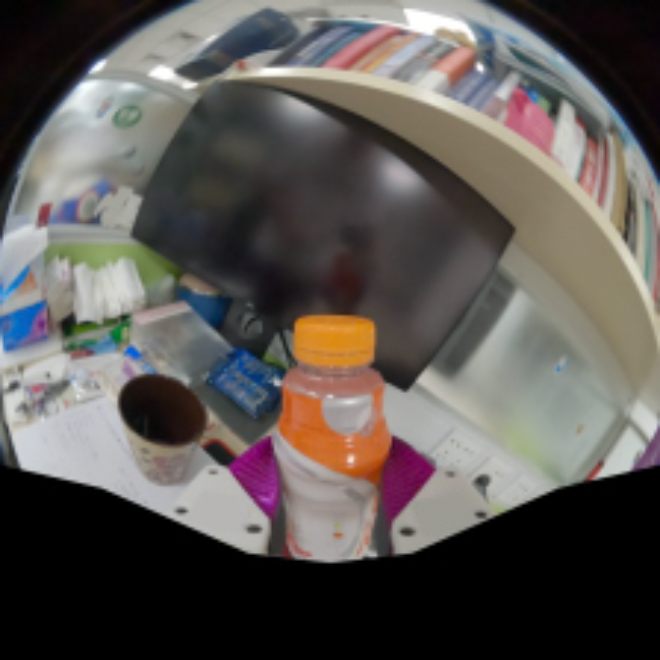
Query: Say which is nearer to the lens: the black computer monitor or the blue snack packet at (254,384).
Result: It looks like the black computer monitor is nearer.
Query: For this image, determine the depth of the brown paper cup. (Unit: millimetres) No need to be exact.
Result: 236 mm.
